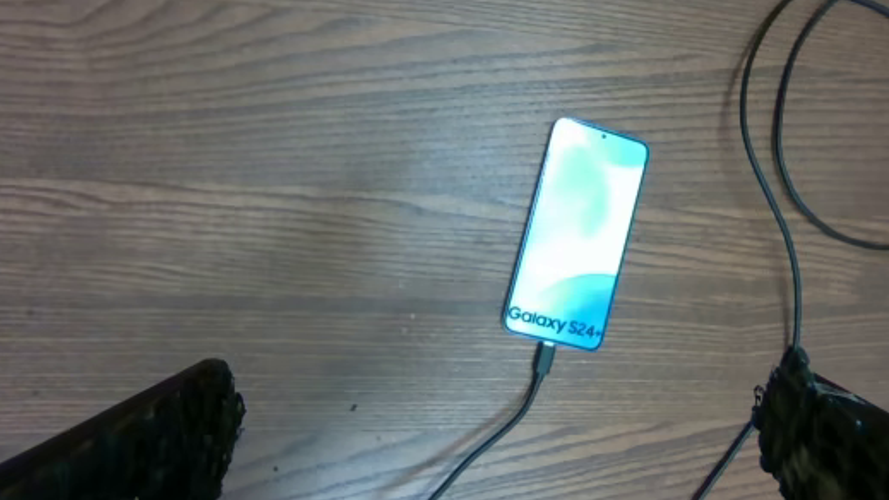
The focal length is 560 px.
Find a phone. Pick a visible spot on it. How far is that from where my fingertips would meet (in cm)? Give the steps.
Where the fingertips would meet: pixel (504, 393), depth: about 9.5 cm
Phone: pixel (595, 163), depth: about 40.5 cm
Forward = object depth - fingertip depth = 40.5 - 9.5 = 31.0 cm
Right of the fingertips: about 6.3 cm
Down from the fingertips: about -5.7 cm
Straight-line distance = sqrt(forward^2 + right^2 + down^2) = sqrt(31.0^2 + 6.3^2 + (-5.7)^2) = 32.1 cm
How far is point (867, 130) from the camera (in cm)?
46.5
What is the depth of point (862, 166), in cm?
46.2
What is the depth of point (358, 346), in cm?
37.7
